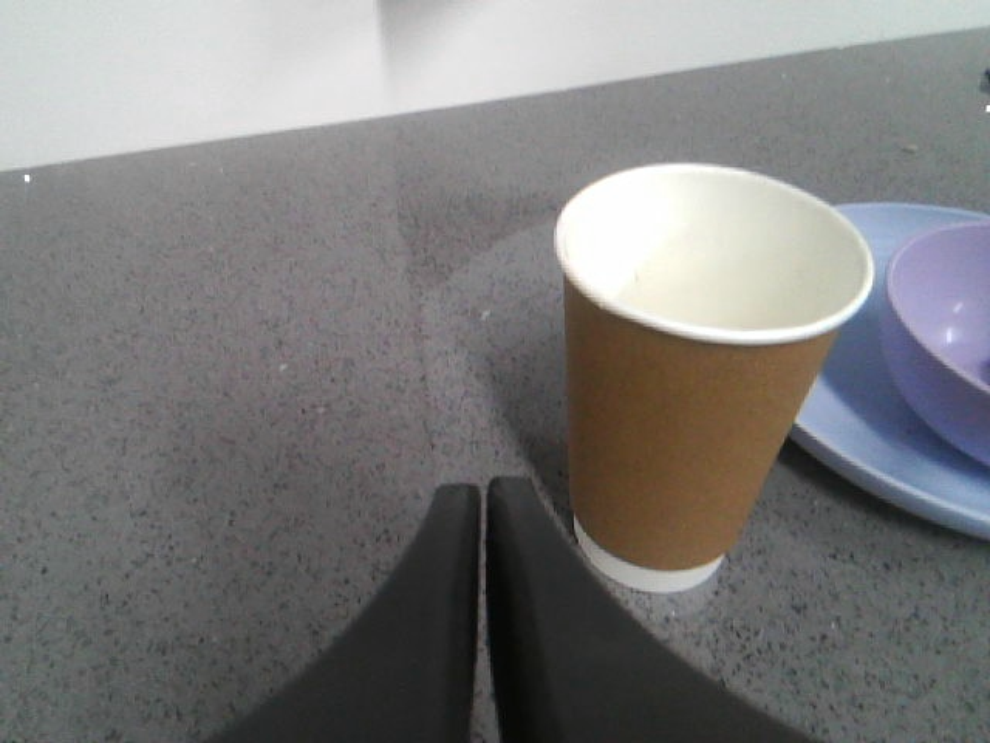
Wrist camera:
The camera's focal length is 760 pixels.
The real-world width of the cup is close to 7.3 cm.
The physical length of the cup comes to roughly 13.0 cm.
